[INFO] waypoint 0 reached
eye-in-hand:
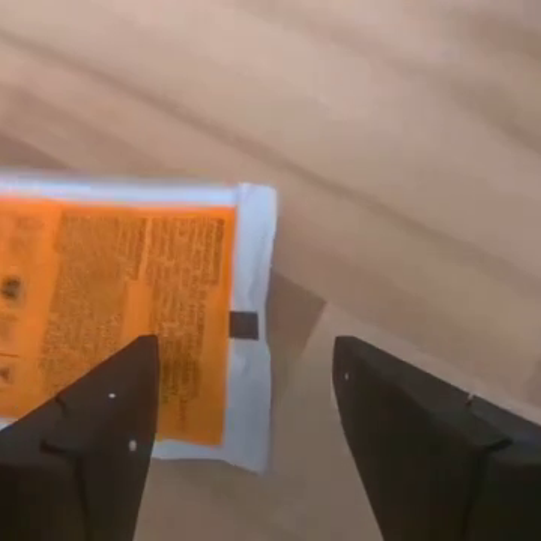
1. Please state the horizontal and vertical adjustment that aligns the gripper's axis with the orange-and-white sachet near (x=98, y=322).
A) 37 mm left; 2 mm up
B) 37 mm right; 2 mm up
A) 37 mm left; 2 mm up
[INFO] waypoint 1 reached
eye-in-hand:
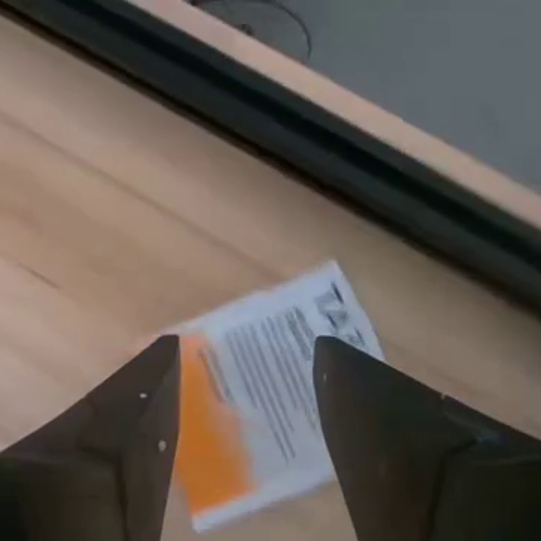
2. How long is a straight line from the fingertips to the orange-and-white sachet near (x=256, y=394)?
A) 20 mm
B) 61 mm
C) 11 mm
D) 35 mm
B) 61 mm
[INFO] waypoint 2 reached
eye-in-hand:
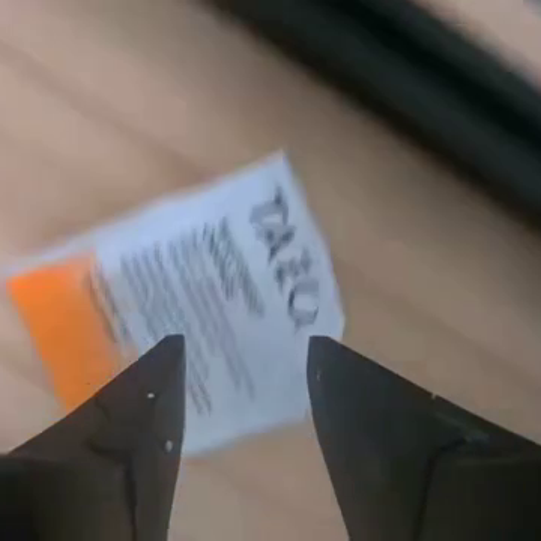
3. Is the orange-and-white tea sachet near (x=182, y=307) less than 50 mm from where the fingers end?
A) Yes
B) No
A) Yes
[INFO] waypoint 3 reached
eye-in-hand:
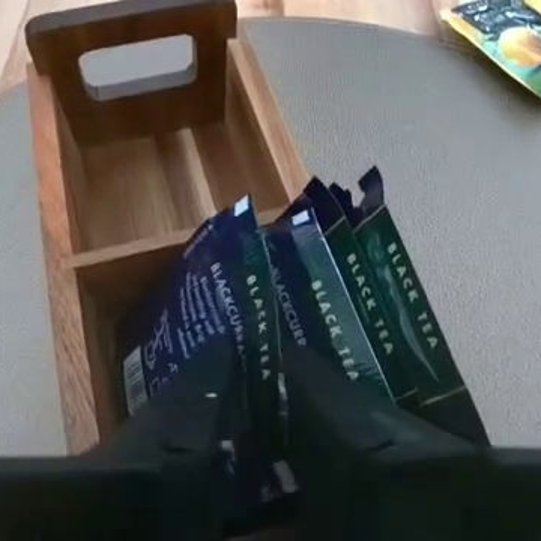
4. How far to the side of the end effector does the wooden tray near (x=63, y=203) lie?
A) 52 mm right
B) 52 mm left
B) 52 mm left
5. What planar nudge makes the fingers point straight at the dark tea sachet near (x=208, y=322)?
10 mm left; 8 mm up
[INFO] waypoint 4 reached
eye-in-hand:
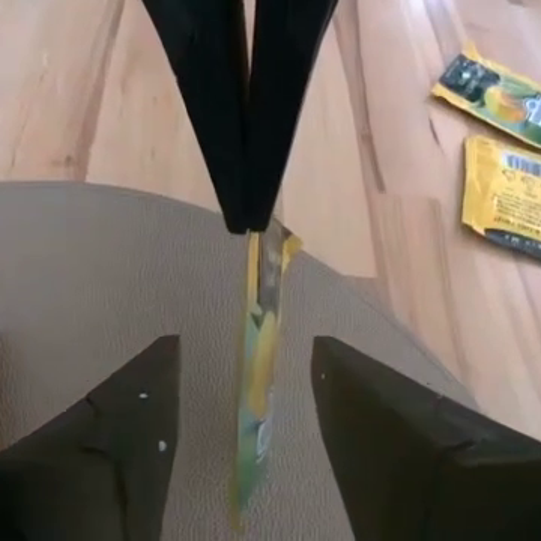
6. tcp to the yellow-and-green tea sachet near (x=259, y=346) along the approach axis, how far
11 mm
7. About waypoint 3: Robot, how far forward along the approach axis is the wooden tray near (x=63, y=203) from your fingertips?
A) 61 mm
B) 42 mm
B) 42 mm
